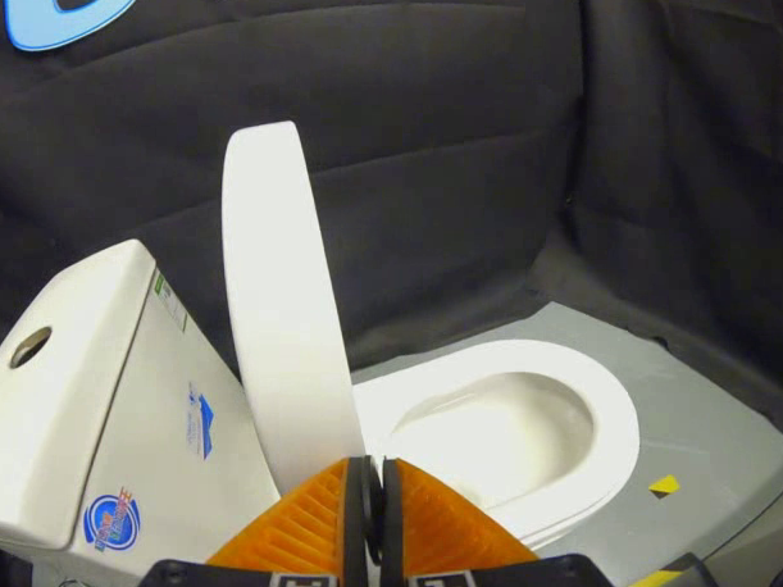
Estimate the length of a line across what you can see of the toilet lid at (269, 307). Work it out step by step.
Real size ~ 3.4 cm
Opposite edges: (230, 316), (333, 295)
Size in pixels = sqrt((333 - 230)**2 + (316 - 295)**2) = 105 px
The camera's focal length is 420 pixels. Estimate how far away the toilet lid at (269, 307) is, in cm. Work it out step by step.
Distance from the camera = focal length * real size / size in pixels = 420 * 3.4 / 105 = 13.6 cm
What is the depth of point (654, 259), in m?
0.965
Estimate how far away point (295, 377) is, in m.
0.130
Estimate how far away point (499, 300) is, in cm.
118.5
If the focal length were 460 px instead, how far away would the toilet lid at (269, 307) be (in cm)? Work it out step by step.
Distance from the camera = focal length * real size / size in pixels = 460 * 3.4 / 105 = 14.9 cm
